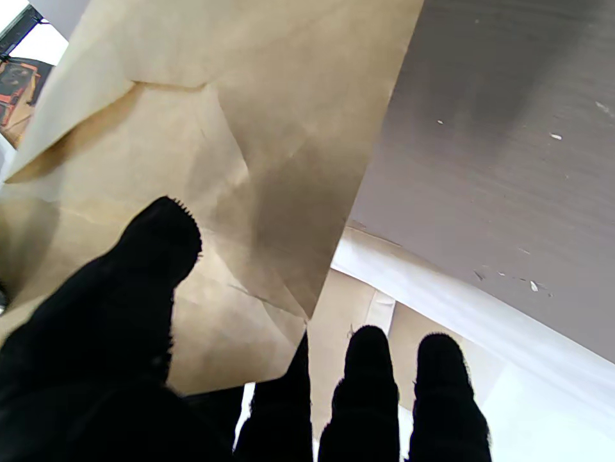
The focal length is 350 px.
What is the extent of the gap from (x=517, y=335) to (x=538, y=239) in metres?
0.20

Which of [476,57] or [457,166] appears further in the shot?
[457,166]

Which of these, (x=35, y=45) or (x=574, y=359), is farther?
(x=35, y=45)

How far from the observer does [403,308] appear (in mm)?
500

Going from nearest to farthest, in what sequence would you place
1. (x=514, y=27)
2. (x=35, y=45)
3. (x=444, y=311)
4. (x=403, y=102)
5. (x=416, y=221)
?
1. (x=514, y=27)
2. (x=403, y=102)
3. (x=416, y=221)
4. (x=444, y=311)
5. (x=35, y=45)

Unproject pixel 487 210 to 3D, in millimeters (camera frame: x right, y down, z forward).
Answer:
(145, -16, 296)

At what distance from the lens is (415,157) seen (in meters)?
0.29

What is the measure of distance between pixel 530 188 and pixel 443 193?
0.251ft

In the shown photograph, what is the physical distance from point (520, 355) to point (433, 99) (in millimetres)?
349

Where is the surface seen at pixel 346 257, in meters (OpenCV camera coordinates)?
(0.061, 0.042, 0.559)

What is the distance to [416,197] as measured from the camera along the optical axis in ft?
1.15

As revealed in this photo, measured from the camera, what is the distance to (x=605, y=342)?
0.36 metres

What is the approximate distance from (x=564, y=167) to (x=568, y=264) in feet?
0.38

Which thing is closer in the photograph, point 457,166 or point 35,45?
point 457,166

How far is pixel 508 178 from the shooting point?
9.75 inches

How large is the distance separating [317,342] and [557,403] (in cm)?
28.5

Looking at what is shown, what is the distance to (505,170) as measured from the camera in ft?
0.80

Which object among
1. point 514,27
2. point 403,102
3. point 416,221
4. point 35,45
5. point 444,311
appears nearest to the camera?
point 514,27

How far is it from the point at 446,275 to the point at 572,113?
33.0cm

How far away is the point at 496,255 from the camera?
35.1cm

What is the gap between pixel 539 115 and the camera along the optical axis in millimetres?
193

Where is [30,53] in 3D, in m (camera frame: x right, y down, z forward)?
(-2.096, -1.342, 2.483)

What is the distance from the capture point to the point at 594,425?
38.4 centimetres
